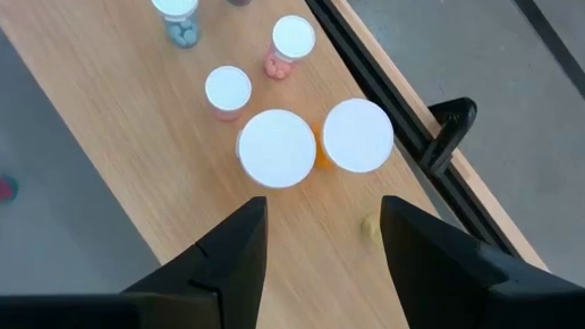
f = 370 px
**Question:** does the shelf @ [108, 99] sit closer to the lens than pixel [466, 51] does
**Answer:** yes

**Question:** Is it the case that pixel [483, 297] lies farther from the camera than pixel [374, 158]?
**Answer:** no

**Question:** What's the camera depth reading for pixel [483, 87]? A rough figure will do. Spell it out.
**Answer:** one hundred thirty-two centimetres

**Question:** which one is more distant pixel [330, 62] or pixel [456, 180]
**Answer:** pixel [456, 180]

**Question:** From the camera, how far is pixel [556, 183]? A rough figure will do. Spell it out.
**Answer:** one hundred thirty-five centimetres

